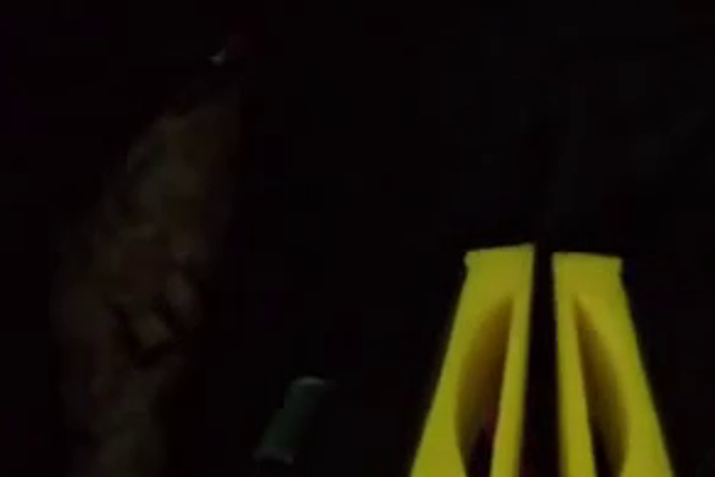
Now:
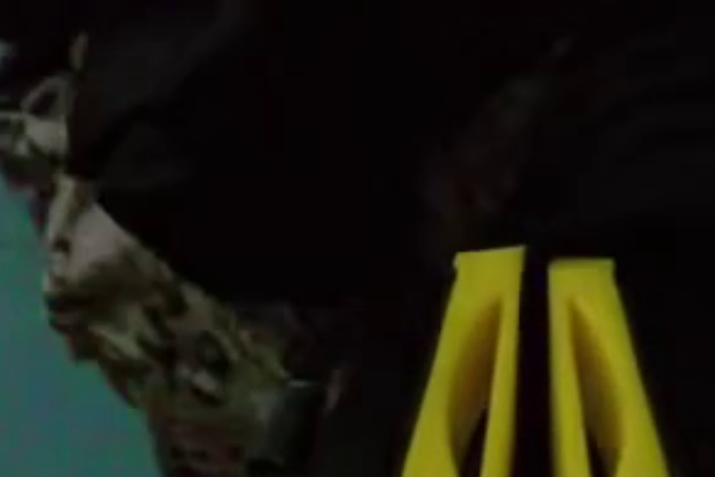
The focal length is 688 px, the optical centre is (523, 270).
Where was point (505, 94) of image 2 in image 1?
[141, 145]
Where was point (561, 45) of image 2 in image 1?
[223, 56]
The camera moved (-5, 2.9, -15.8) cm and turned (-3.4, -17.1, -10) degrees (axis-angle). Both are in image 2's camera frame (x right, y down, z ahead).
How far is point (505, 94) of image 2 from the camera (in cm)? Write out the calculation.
Match in image 1: (141, 145)
Lens distortion: too large to triangulate
Depth by eye ~ 43.6 cm
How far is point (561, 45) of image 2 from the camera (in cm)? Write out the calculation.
Match in image 1: (223, 56)
Lens distortion: too large to triangulate
Depth by eye ~ 44.0 cm
